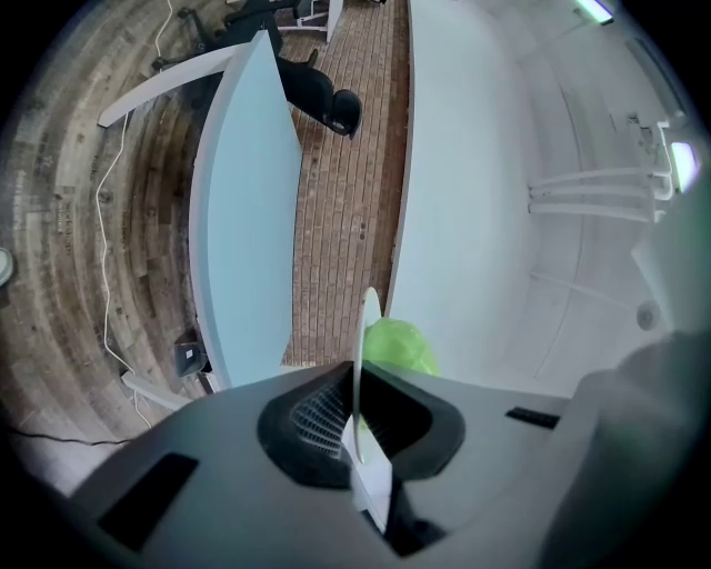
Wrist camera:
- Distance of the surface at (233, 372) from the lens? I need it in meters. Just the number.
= 0.343
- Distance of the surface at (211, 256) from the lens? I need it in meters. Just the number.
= 0.258
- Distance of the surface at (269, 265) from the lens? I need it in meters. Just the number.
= 0.606
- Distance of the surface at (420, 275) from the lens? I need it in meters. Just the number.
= 1.055
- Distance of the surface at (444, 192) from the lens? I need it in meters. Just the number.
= 0.936
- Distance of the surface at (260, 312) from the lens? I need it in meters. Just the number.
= 0.544
